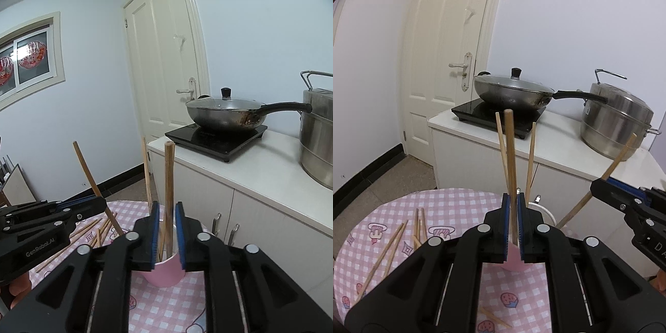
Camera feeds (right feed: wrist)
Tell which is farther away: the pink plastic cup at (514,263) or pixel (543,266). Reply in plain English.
Seen from the camera, of the pink plastic cup at (514,263) and pixel (543,266) the further one is pixel (543,266).
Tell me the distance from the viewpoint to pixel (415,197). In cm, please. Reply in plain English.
Pixel (415,197) is at a depth of 32.7 cm.
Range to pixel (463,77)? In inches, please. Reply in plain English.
The range from the camera to pixel (463,77) is 33.6 in.
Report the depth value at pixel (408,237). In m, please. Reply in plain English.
Seen from the camera, pixel (408,237) lies at a depth of 0.248 m.
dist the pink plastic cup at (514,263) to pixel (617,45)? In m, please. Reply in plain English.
The segment joining the pink plastic cup at (514,263) and pixel (617,45) has a length of 0.934 m.
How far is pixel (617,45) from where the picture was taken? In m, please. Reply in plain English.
Relative to the camera, pixel (617,45) sits at a depth of 0.428 m.
